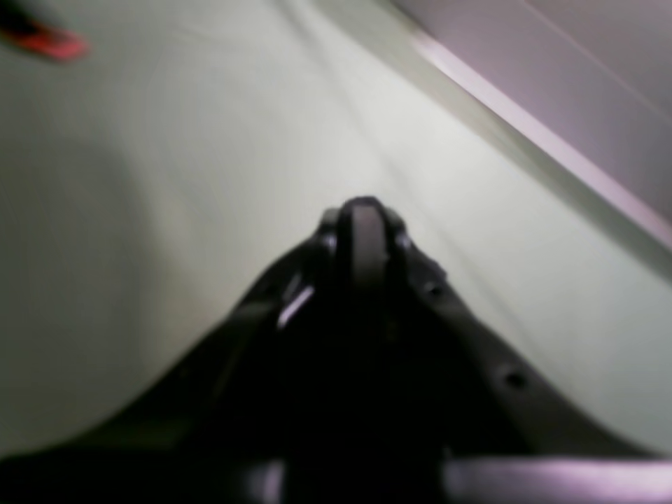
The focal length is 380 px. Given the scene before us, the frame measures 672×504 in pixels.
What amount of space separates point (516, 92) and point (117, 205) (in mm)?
545

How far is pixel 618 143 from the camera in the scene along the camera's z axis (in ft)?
1.730

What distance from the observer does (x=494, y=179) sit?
458 mm

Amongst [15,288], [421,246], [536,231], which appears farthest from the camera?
[536,231]

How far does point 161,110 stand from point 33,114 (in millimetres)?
89

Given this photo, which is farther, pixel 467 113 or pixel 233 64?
pixel 467 113

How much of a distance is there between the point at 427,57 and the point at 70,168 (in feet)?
1.547

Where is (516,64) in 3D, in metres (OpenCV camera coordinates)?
(0.256, -0.266, 0.528)

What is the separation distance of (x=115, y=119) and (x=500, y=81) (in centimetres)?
50.7

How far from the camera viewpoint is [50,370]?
220 millimetres

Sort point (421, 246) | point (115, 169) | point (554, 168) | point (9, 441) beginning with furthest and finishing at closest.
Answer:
point (554, 168), point (421, 246), point (115, 169), point (9, 441)

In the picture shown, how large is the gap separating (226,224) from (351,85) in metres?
0.247

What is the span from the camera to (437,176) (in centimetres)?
42.2

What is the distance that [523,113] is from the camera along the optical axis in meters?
0.564

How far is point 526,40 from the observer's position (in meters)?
0.502

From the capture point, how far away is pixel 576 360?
364mm

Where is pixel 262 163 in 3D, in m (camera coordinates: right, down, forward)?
(-0.065, -0.079, 0.344)

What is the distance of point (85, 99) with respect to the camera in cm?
31.2

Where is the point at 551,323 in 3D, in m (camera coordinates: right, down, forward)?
(0.220, 0.072, 0.376)

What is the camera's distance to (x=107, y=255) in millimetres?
261

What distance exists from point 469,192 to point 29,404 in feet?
1.359

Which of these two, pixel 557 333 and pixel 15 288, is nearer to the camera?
pixel 15 288
